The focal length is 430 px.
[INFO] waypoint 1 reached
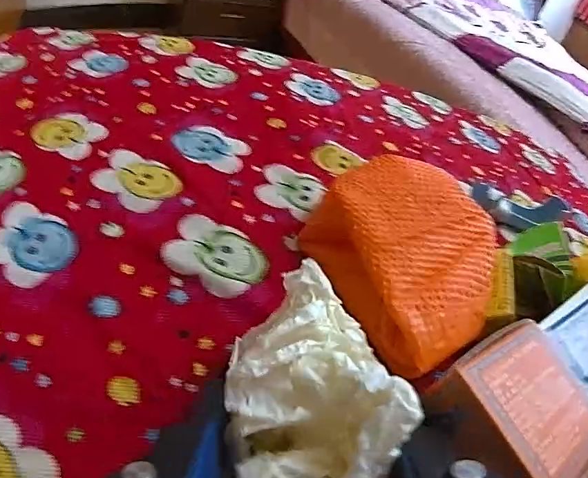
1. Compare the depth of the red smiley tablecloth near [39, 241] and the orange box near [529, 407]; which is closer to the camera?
the orange box
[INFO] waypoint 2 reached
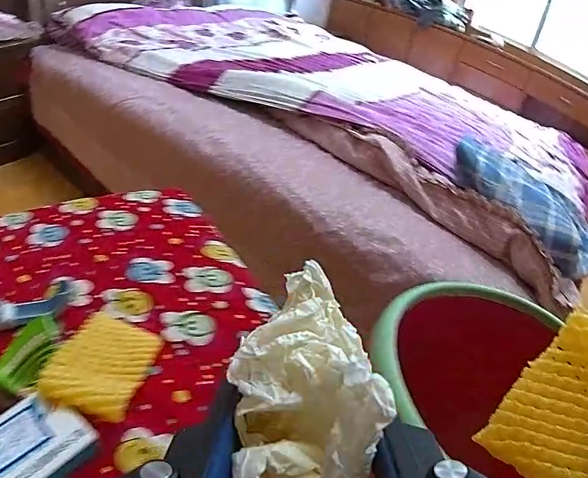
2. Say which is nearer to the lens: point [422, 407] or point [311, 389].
point [311, 389]
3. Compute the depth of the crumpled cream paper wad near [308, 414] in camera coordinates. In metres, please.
about 0.093 metres
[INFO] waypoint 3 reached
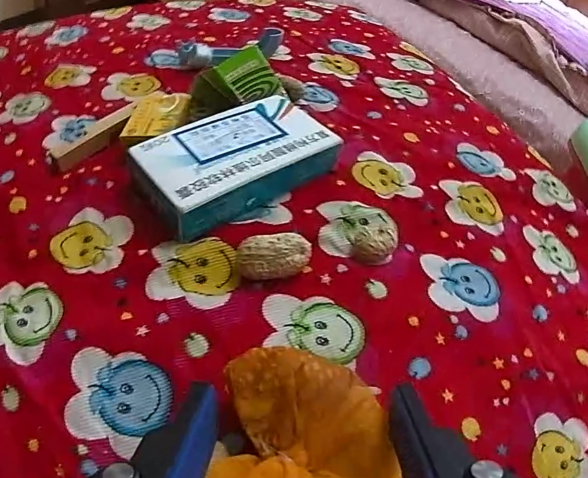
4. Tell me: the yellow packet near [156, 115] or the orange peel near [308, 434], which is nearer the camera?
the orange peel
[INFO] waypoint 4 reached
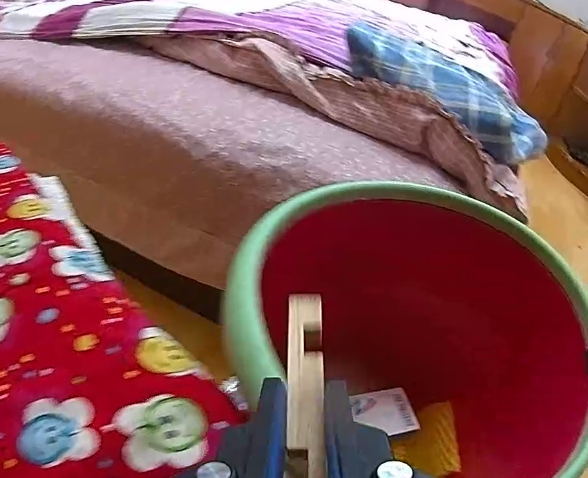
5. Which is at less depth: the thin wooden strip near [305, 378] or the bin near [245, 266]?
the thin wooden strip
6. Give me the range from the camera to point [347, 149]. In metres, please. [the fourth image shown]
about 0.591 metres
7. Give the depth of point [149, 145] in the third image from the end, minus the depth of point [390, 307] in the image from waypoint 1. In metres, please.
0.841 metres
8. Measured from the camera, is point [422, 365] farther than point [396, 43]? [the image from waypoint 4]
no
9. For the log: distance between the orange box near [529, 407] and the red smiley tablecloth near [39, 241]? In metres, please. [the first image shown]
about 0.169 metres
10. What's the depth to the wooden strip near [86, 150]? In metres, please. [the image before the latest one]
about 0.195 metres
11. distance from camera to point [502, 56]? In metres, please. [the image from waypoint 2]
about 2.488 metres
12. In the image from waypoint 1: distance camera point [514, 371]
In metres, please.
about 0.099 metres
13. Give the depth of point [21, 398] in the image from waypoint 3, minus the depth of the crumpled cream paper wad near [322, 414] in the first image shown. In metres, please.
0.027 metres
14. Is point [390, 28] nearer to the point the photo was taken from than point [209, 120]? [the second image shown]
no
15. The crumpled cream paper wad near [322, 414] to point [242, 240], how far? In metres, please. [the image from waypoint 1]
about 0.091 metres
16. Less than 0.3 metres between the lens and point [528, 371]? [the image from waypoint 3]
yes
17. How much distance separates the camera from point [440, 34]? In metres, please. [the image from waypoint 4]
about 1.334 metres
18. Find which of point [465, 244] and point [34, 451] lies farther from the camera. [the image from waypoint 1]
point [465, 244]
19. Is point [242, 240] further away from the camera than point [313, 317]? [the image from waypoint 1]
yes
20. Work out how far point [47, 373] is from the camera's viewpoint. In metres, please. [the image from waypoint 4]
about 0.172 metres
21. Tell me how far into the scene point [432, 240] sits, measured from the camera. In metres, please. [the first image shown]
about 0.148 metres
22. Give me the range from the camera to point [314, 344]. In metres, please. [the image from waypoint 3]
about 0.146 metres
